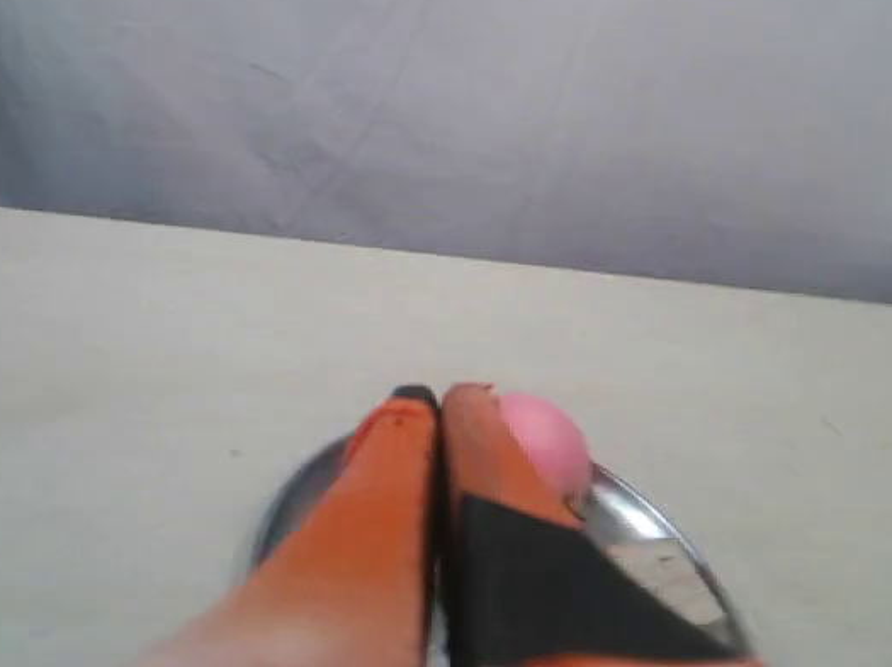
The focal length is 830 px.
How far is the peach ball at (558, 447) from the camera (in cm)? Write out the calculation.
Actual size ≈ 6.4 cm
Opposite edges: (520, 392), (586, 489)
Size in the image = √((586 − 520)² + (489 − 392)²) = 117 px
Distance from the camera = focal length × actual size / size in the image = 830 × 6.4 / 117 = 45.4 cm
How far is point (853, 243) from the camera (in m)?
1.036
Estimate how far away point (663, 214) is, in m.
0.970
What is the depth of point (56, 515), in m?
0.431
